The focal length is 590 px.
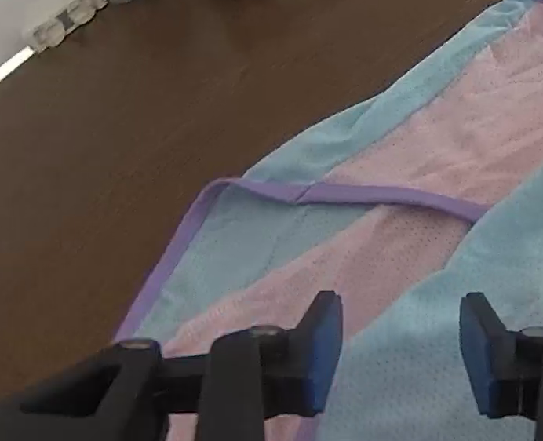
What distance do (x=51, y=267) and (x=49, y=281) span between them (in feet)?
0.033

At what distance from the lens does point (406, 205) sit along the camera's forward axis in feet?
0.839

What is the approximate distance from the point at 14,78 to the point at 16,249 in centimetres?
31.2

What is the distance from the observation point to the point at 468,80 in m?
0.287

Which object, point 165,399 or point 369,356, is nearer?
point 165,399

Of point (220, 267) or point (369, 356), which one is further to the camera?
point (220, 267)

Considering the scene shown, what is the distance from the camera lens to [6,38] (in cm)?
63.6

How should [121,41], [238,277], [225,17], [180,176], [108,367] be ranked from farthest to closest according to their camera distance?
[121,41], [225,17], [180,176], [238,277], [108,367]

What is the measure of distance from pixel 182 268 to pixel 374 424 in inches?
5.30

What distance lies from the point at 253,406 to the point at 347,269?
0.173m

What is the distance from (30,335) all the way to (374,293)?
0.215 m

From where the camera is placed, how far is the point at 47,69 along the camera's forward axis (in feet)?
1.920

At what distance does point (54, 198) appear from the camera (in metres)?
0.409

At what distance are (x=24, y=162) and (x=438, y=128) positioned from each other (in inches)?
13.88

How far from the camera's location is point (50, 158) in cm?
45.0

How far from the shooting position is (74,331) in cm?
31.3

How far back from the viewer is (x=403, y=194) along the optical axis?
25.8 centimetres

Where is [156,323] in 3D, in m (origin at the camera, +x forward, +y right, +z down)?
(0.281, -0.058, 0.050)

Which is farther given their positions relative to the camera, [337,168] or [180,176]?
[180,176]

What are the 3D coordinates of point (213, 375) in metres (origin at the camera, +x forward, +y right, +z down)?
(0.089, -0.010, 0.024)

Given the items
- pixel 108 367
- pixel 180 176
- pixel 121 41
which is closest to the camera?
pixel 108 367

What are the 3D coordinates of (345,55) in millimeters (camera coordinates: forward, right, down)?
(359, 45, -105)

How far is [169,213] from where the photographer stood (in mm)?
338
